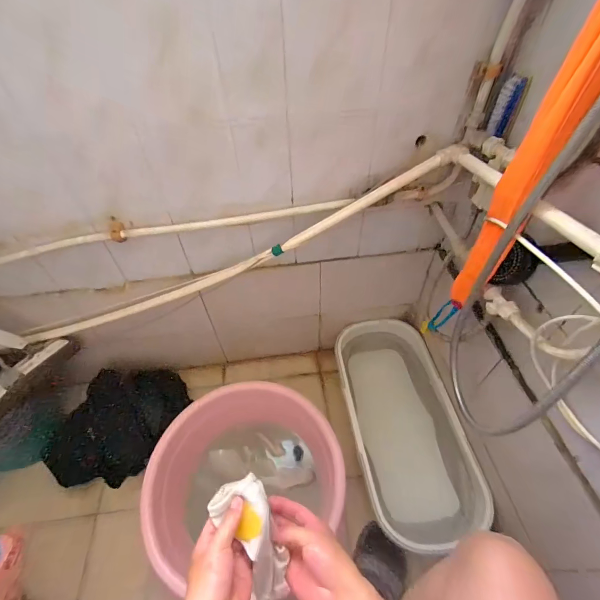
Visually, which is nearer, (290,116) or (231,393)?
(290,116)

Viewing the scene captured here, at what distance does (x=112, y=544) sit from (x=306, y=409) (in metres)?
0.546

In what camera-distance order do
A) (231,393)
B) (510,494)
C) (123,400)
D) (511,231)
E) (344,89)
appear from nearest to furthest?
(511,231) → (344,89) → (510,494) → (231,393) → (123,400)

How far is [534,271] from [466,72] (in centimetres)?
33.5

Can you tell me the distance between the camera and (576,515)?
479 millimetres

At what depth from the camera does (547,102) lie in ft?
1.225

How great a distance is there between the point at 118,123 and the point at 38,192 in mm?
210

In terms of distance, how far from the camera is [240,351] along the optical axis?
101.8cm

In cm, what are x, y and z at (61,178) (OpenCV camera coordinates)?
(-41.6, -21.2, 56.7)

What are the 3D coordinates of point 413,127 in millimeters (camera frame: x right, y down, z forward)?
(199, -302, 570)

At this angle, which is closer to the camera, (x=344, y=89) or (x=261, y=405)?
(x=344, y=89)

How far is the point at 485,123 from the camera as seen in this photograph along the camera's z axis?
539mm

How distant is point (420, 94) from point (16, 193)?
28.46 inches

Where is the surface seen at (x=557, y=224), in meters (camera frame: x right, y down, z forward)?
(0.308, -0.091, 0.389)

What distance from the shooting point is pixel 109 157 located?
1.818 feet

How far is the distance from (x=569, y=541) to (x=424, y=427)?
1.223 feet

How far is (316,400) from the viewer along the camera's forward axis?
3.241 feet

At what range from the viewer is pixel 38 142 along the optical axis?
51.4 centimetres

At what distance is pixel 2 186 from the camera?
0.563 m

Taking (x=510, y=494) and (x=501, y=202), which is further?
(x=510, y=494)

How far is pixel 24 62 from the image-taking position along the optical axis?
43.3 cm

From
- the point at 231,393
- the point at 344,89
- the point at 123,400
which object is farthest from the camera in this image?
the point at 123,400

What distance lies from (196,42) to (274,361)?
818mm
